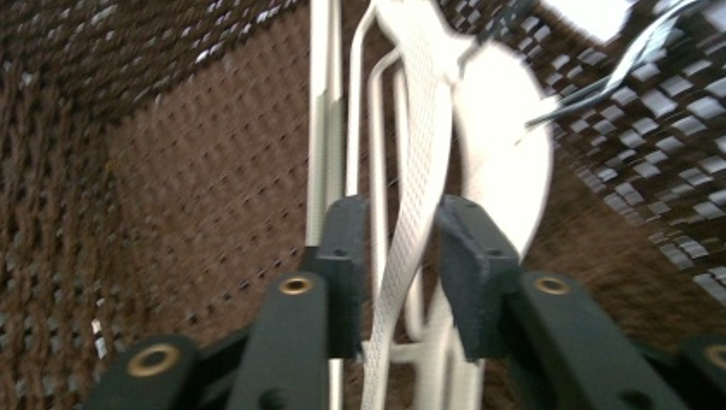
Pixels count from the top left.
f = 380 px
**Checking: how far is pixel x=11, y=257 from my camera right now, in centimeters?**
16.0 centimeters.

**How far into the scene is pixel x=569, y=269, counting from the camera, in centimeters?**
19.1 centimeters.

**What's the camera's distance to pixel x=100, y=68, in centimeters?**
26.2 centimeters.

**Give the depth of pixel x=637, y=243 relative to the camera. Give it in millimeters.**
188 millimeters.

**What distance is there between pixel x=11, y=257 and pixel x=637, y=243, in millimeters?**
291 millimeters.

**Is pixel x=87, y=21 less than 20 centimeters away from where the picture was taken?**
No.

